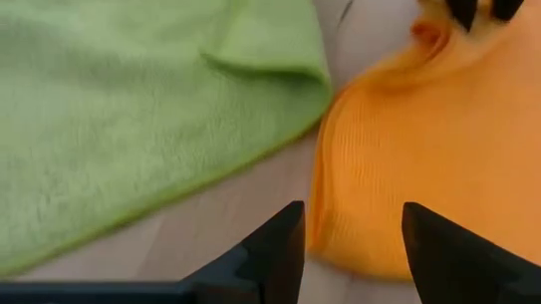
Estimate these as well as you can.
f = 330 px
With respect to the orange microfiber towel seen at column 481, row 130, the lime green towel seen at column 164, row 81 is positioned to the left in the frame.
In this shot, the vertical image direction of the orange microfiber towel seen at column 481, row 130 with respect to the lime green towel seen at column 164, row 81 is down.
